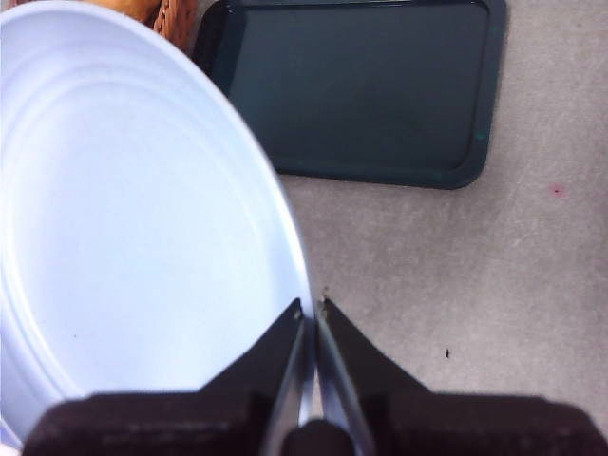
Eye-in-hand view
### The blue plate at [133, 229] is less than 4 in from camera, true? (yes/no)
No

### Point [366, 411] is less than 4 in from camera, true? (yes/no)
Yes

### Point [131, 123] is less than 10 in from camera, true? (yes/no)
Yes

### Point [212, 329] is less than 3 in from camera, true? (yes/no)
No

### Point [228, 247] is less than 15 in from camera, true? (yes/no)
Yes

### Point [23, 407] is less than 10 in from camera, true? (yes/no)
Yes

